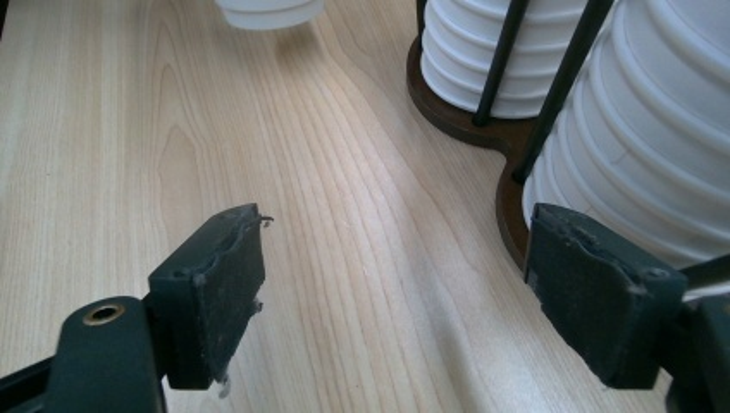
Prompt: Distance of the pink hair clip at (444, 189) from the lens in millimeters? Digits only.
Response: No pink hair clip visible

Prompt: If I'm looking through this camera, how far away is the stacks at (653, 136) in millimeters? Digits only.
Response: 91

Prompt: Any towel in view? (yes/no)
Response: No

